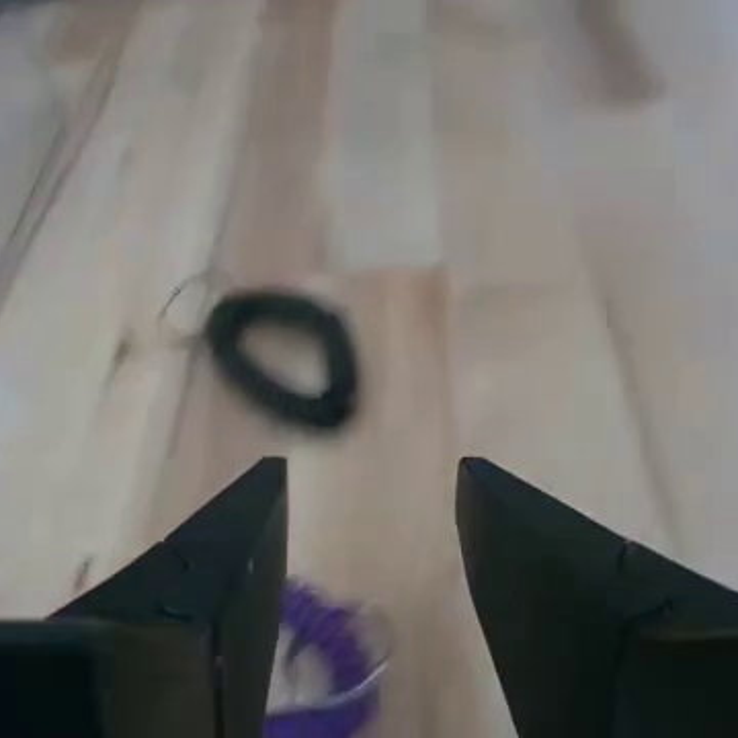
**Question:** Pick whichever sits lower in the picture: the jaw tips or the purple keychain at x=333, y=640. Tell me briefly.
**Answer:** In the picture, the purple keychain at x=333, y=640 appears lower than the jaw tips.

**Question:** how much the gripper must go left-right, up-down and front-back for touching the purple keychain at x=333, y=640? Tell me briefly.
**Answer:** Should be 0.6 cm left, 4.9 cm down and 2.0 cm forward.

